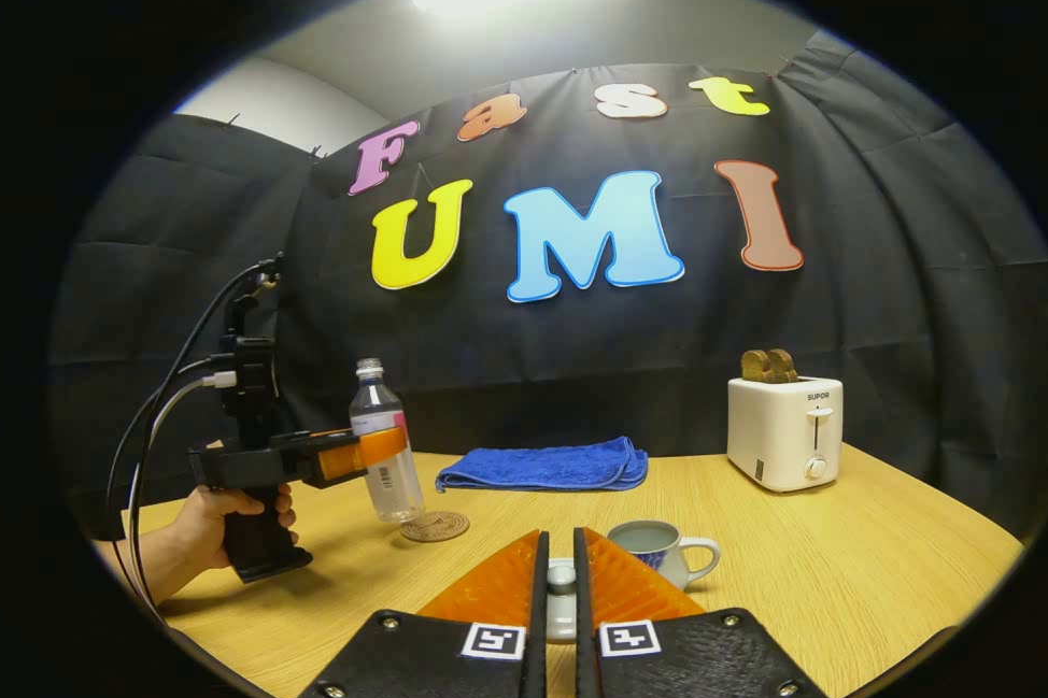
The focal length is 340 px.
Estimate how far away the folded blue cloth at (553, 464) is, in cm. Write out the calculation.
Actual size ≈ 34.8 cm
Edges: (445, 467), (647, 463)
Size in pixels = √((647 − 445)² + (467 − 463)²) = 202 px
Depth = focal length × actual size ÷ size in pixels = 340 × 34.8 ÷ 202 = 58.6 cm
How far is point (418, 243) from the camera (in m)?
0.70
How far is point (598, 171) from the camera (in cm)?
62.1
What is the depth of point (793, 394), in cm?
35.9
